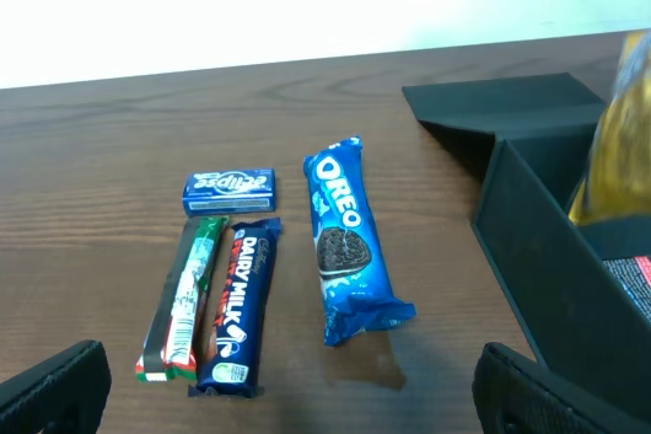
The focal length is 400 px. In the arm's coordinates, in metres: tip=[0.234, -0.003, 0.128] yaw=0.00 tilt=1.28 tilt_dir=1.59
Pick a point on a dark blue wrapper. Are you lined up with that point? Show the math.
Dark blue wrapper: pixel (229, 370)
Spot straight below the gripper: below the image
Error right in the image: about -0.043 m
Error up in the image: about 0.061 m
Image right, in the arm's axes = (cos(yaw), sin(yaw)) = (cos(0.00), sin(0.00)) = (1.000, 0.000)
Image up, in the arm's axes = (-sin(yaw), cos(yaw)) = (0.000, 1.000)
Move = error right * image right + error up * image up = -0.043 * (1.000, 0.000) + 0.061 * (0.000, 1.000) = (-0.043, 0.061) m
Target = tip + move = (0.234, -0.003) + (-0.043, 0.061) = (0.191, 0.058) m
Distance to move = sqrt((-0.043)^2 + 0.061^2) = 0.075 m
Lined up (within 0.02 m)? 0.075 >= 0.02, so no
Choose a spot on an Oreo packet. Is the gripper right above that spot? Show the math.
Oreo packet: pixel (362, 307)
Spot straight below the gripper: below the image
Error right in the image: about 0.035 m
Error up in the image: about 0.088 m
Image right, in the arm's axes = (cos(yaw), sin(yaw)) = (cos(0.00), sin(0.00)) = (1.000, 0.000)
Image up, in the arm's axes = (-sin(yaw), cos(yaw)) = (0.000, 1.000)
Move = error right * image right + error up * image up = 0.035 * (1.000, 0.000) + 0.088 * (0.000, 1.000) = (0.035, 0.088) m
Target = tip + move = (0.234, -0.003) + (0.035, 0.088) = (0.269, 0.085) m
Distance to move = sqrt(0.035^2 + 0.088^2) = 0.095 m
Lined up (within 0.02 m)? 0.095 >= 0.02, so no
